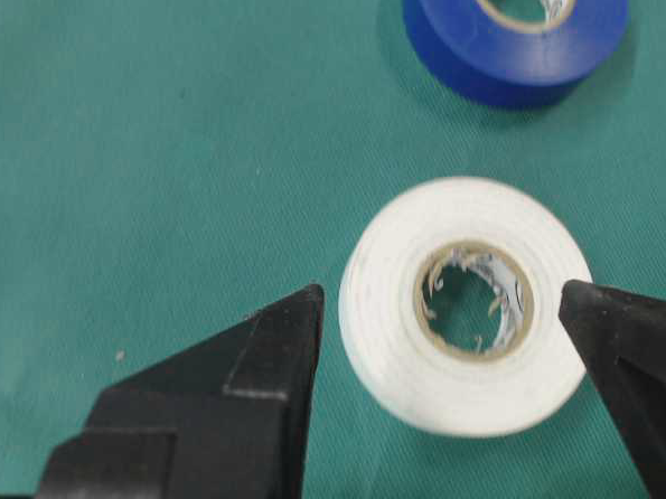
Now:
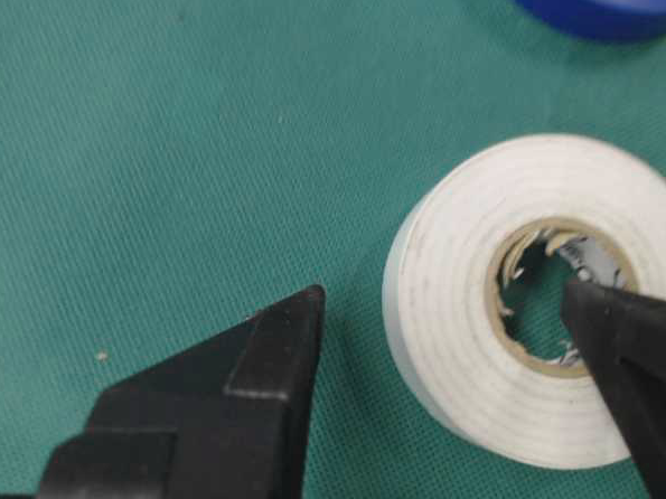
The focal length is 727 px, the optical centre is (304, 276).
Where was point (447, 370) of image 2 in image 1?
[386, 357]
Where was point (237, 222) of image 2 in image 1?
[225, 250]
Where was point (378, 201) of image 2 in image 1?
[335, 233]
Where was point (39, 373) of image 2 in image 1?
[72, 367]
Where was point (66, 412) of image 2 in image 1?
[93, 398]
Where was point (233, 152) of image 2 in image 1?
[221, 197]
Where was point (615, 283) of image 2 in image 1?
[516, 292]
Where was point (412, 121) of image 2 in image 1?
[360, 172]
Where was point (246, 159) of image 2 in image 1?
[232, 202]
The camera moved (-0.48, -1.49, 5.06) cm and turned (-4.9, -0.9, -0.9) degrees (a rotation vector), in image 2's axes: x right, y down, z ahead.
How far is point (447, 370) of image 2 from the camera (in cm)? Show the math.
Same point in image 1: (386, 357)
Lens distortion: small
Corrected for the turn = (386, 357) rotated by (4.9, 0.9, 0.9) degrees = (396, 296)
Shift in y = 296 - 370 = -74 px
Pixels from centre = 296 - 276 = 20 px
Depth = (focal length * move down - pixels from centre * move ahead) / shift = (727 * (-1.49) - 20 * 5.06) / (-74) = (-1083.23 - 101.2) / (-74) = -1184.43 / (-74) = 16.0 cm
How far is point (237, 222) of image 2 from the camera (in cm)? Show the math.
Same point in image 1: (225, 250)
Lens distortion: small
Corrected for the turn = (225, 250) rotated by (4.9, 0.9, 0.9) degrees = (237, 186)
Shift in y = 186 - 222 = -36 px
Pixels from centre = 186 - 276 = -90 px
Depth = (focal length * move down - pixels from centre * move ahead) / shift = (727 * (-1.49) - (-90) * 5.06) / (-36) = (-1083.23 - (-455.4)) / (-36) = -627.83 / (-36) = 17.4 cm
